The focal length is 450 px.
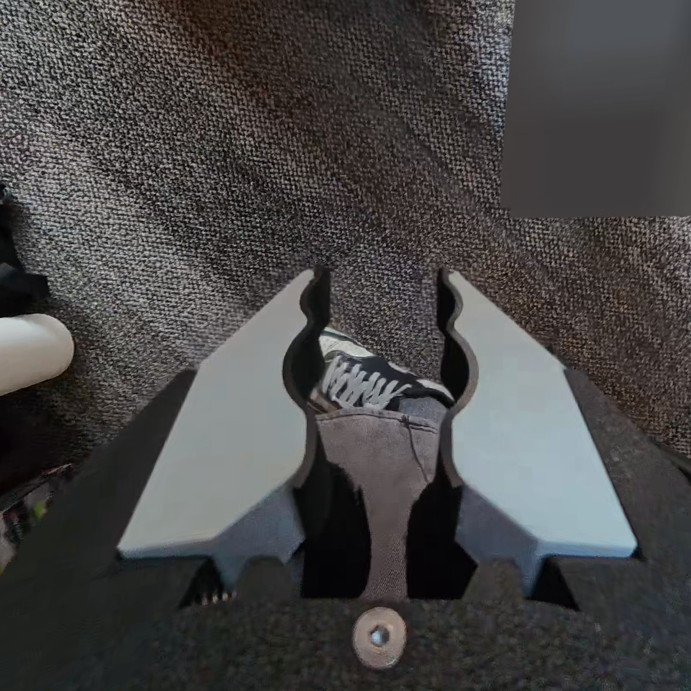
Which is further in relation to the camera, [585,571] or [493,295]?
[493,295]

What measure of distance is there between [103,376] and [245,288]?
23.4cm

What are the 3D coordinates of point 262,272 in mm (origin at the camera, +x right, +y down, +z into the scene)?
(-108, -101, 620)

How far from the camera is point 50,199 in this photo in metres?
0.625

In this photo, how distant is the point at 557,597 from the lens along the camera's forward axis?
0.062 metres

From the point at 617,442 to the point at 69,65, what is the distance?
2.454ft

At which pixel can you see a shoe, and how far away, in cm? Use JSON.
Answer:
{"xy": [367, 374], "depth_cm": 35.5}

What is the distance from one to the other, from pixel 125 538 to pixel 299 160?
587 mm

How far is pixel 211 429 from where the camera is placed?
8.4 cm

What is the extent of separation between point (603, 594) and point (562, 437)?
0.027m

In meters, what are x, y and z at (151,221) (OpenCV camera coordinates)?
(-0.253, -0.167, 0.619)

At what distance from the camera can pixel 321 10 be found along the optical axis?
0.552 metres

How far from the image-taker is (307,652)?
5.1cm

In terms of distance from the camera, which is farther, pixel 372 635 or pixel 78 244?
pixel 78 244

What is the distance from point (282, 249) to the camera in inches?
24.10

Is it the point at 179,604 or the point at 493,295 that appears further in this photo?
the point at 493,295

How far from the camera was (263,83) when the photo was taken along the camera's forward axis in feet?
1.885

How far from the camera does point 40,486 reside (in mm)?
619
